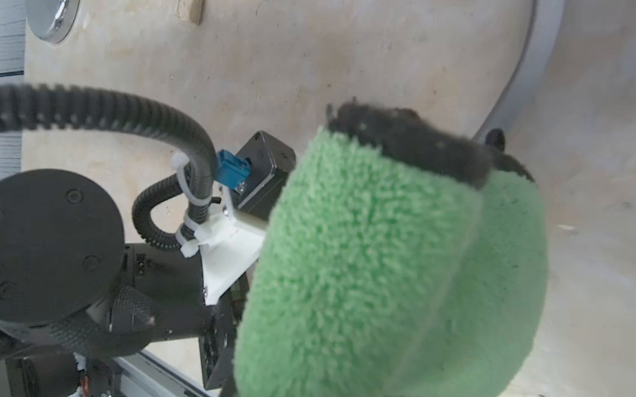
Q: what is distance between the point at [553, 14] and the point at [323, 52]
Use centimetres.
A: Estimated: 15 centimetres.
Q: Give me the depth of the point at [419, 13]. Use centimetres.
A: The point at [419, 13] sits about 26 centimetres away.
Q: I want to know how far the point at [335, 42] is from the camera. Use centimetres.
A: Close to 29 centimetres.
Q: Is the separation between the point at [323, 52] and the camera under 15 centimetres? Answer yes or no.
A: No
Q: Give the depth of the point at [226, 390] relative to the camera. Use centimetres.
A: 7 centimetres or so.
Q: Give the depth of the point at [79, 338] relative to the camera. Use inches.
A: 5 inches, roughly.
